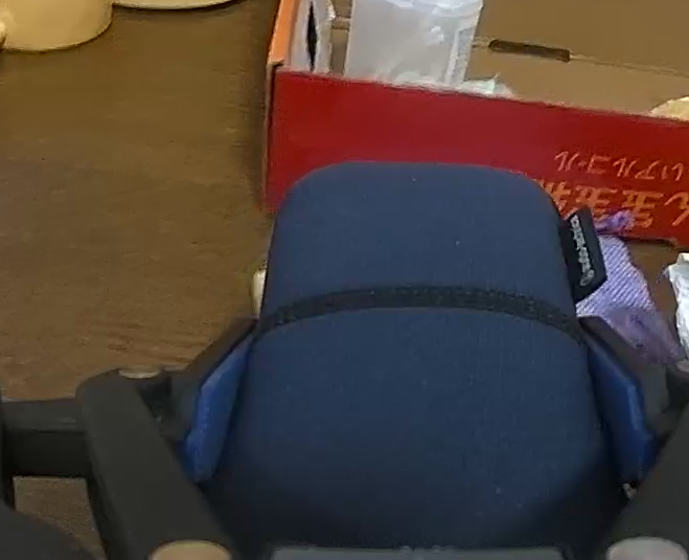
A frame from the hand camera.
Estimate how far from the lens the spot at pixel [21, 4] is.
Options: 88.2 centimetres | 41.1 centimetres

41.1 centimetres

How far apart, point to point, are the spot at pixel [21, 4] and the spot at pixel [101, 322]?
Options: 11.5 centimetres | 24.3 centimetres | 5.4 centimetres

24.3 centimetres

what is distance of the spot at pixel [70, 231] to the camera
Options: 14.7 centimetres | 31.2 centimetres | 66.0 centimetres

31.2 centimetres

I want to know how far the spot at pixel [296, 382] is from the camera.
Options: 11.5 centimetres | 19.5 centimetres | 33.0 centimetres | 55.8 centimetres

11.5 centimetres

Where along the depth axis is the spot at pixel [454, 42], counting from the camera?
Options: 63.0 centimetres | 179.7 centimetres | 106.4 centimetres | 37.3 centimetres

37.3 centimetres

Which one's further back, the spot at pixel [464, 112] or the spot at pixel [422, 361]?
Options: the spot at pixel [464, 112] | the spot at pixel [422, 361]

the spot at pixel [464, 112]

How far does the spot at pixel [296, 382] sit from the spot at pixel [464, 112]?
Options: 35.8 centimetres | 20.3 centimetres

20.3 centimetres

